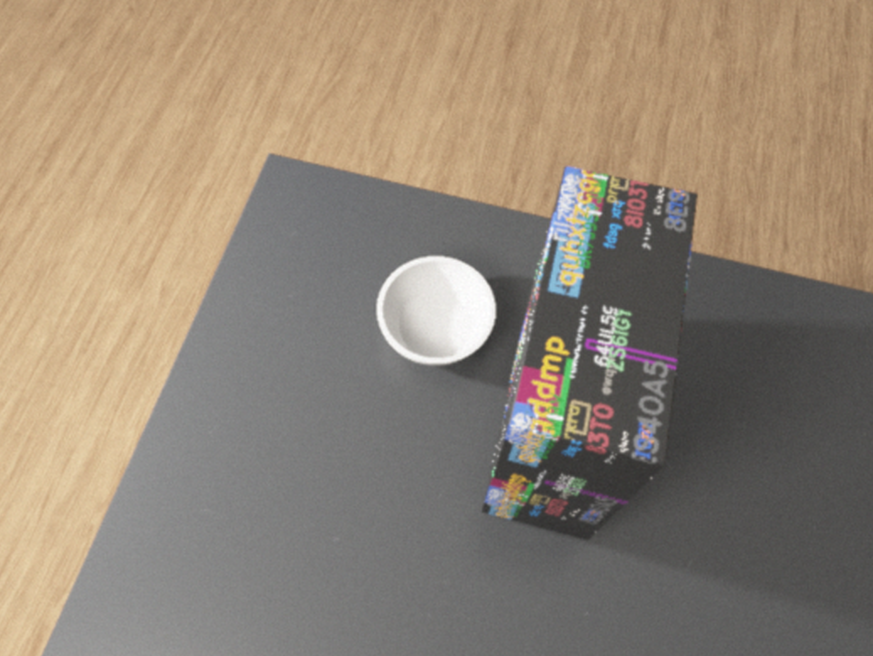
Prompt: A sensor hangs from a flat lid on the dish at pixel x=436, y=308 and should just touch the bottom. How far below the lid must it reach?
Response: 28 millimeters

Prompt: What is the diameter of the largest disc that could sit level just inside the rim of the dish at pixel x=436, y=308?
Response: 76 millimeters

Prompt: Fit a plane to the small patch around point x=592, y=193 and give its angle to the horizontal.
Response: 0 deg

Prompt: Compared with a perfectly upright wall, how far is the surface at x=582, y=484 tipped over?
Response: 0 deg

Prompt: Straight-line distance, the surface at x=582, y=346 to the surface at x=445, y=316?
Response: 220 millimeters

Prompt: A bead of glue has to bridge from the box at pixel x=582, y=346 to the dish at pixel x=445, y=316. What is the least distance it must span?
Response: 21 millimeters

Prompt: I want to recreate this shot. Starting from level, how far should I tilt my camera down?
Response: 66 deg

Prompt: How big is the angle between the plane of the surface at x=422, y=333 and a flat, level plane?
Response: 0 deg

